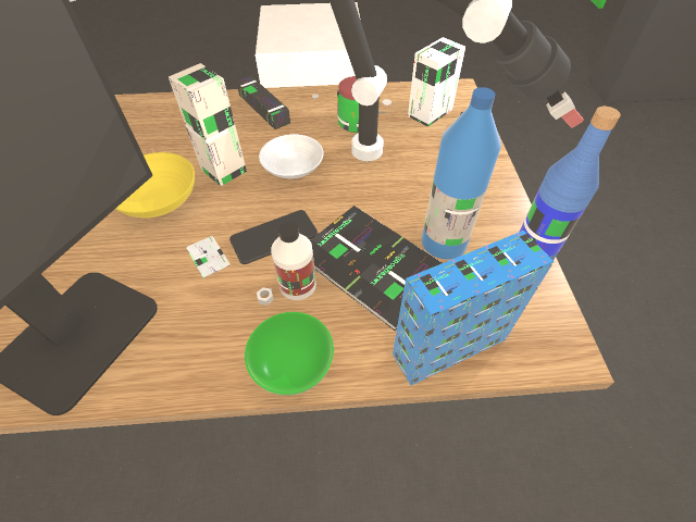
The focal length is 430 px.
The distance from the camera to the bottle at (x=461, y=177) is 0.646 m.
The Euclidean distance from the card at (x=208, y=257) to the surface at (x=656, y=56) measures 2.376 m.
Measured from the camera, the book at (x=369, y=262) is 0.782 m away.
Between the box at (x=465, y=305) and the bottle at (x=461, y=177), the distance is 0.227 m.
